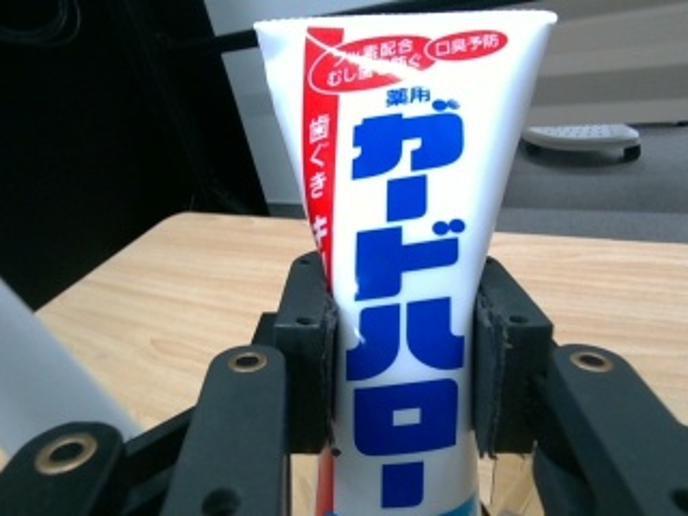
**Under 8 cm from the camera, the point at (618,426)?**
yes

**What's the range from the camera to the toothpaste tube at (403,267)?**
The camera is 8.1 cm from the toothpaste tube at (403,267).

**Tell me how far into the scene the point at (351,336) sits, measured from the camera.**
I'd say 8.3 cm.

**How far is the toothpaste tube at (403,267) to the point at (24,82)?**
About 134.0 cm.

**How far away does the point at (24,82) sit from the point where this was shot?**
It's 110.3 cm away.

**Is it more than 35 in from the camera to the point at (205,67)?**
yes

